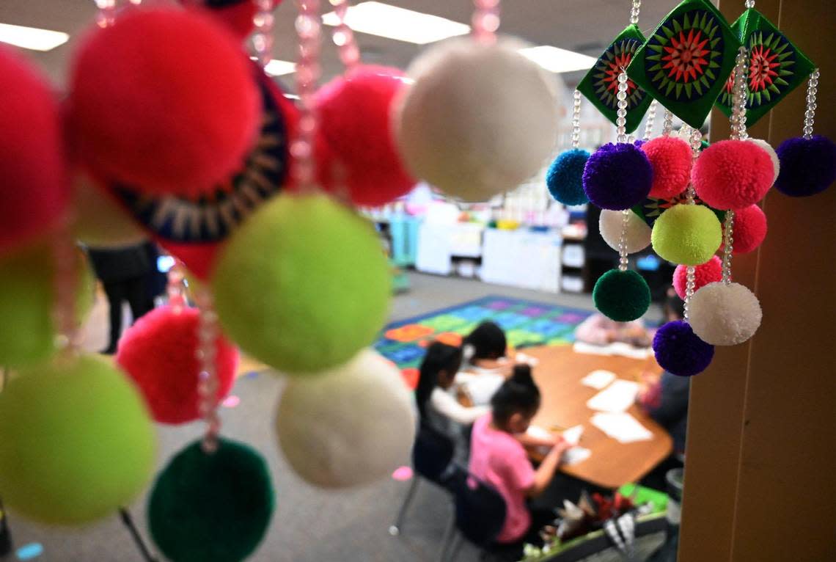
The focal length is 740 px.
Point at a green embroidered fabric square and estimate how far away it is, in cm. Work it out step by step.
Location: (765, 66)
Endpoints: (753, 124), (771, 22)
Apparent span = √((771 − 753)² + (124 − 22)²) = 104 px
Physical span ≈ 7.2 cm
Distance = focal length × physical span / apparent span = 740 × 7.2 / 104 = 51.2 cm
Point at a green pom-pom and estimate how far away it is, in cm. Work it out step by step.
Location: (303, 283)
Endpoints: (251, 354), (354, 215)
Apparent span = √((354 − 251)² + (354 − 215)²) = 173 px
Physical span ≈ 4.8 cm
Distance = focal length × physical span / apparent span = 740 × 4.8 / 173 = 20.5 cm
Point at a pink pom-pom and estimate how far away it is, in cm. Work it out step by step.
Location: (364, 133)
Endpoints: (354, 69), (376, 204)
Apparent span = √((376 − 354)² + (204 − 69)²) = 137 px
Physical span ≈ 4.6 cm
Distance = focal length × physical span / apparent span = 740 × 4.6 / 137 = 24.8 cm
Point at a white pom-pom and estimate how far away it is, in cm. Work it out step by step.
Location: (477, 118)
Endpoints: (401, 155), (555, 79)
Apparent span = √((555 − 401)² + (155 − 79)²) = 172 px
Physical span ≈ 5.0 cm
Distance = focal length × physical span / apparent span = 740 × 5.0 / 172 = 21.5 cm
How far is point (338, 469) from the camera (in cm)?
25.4
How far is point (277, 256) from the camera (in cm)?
20.3
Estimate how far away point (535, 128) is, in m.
0.22
